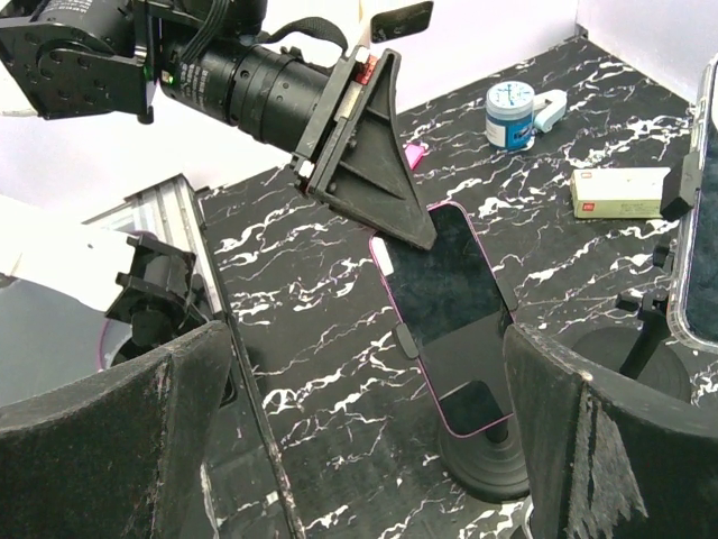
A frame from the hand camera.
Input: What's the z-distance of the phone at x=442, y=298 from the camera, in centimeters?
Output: About 31.8 centimeters
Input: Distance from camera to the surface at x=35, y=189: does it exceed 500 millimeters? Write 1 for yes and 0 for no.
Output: 1
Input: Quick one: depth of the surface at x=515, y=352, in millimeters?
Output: About 135 millimeters
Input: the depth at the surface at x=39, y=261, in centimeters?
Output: About 43.7 centimeters
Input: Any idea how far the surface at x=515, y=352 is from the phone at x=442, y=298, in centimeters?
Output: About 18.3 centimeters
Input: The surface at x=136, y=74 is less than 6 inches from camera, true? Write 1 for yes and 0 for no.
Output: 0
